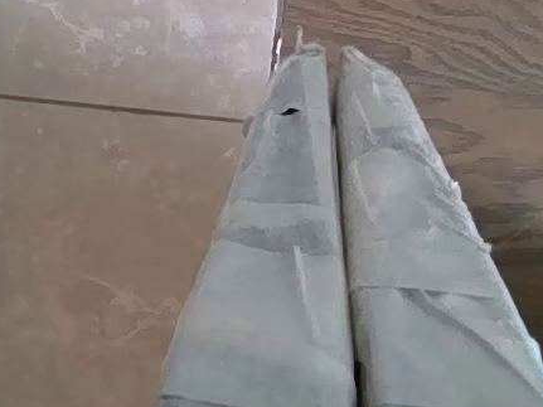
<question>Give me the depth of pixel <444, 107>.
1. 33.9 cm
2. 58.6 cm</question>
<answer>2</answer>
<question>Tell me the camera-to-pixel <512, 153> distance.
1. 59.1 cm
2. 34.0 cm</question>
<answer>1</answer>
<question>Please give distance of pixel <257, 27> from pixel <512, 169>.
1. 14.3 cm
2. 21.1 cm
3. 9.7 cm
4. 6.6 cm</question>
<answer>2</answer>
